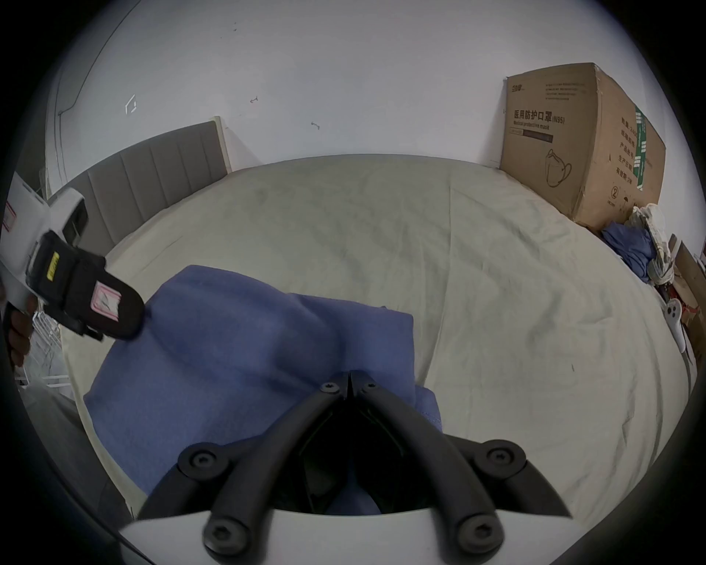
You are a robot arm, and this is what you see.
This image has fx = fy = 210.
The spot at (384, 348) is at a depth of 12.9 cm.
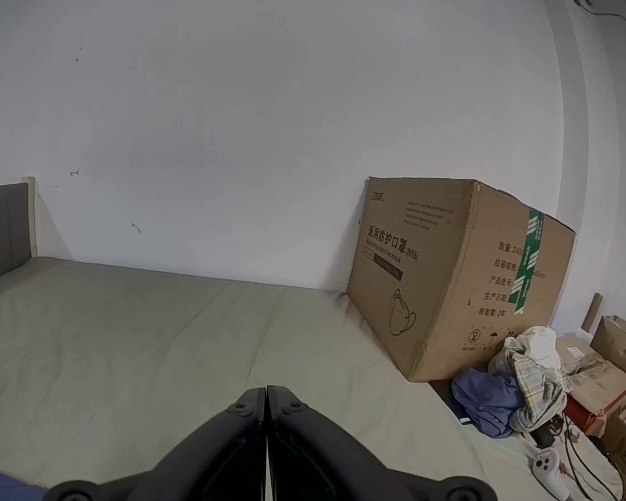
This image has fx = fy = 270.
The spot at (410, 230) is at a depth of 76.5 cm.
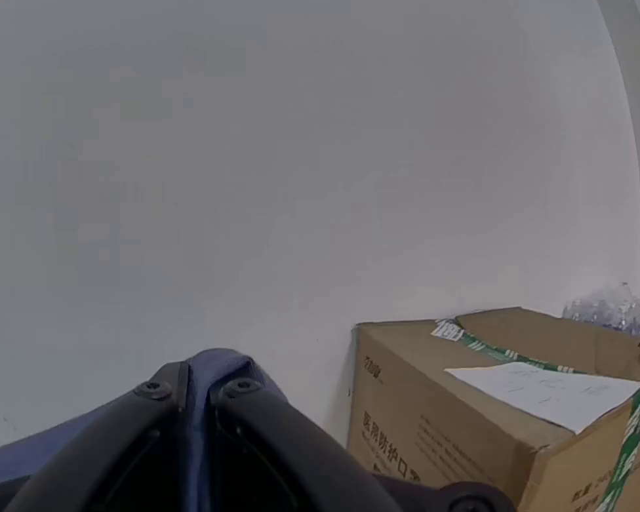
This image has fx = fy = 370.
The spot at (482, 284) is at a depth of 103.5 cm.
